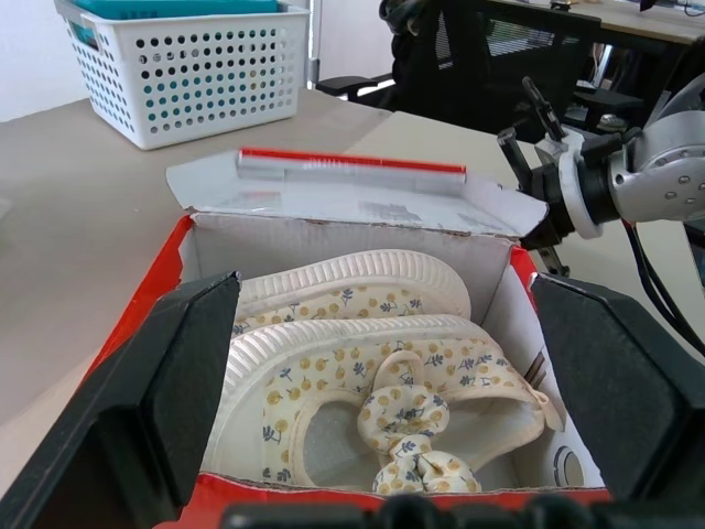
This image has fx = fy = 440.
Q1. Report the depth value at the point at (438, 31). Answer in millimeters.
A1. roughly 1035 mm

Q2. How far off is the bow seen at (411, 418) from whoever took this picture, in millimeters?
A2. roughly 186 mm

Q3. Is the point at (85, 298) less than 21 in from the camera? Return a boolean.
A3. true

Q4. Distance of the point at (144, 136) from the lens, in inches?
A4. roughly 18.3 in

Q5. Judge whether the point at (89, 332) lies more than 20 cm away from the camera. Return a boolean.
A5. true

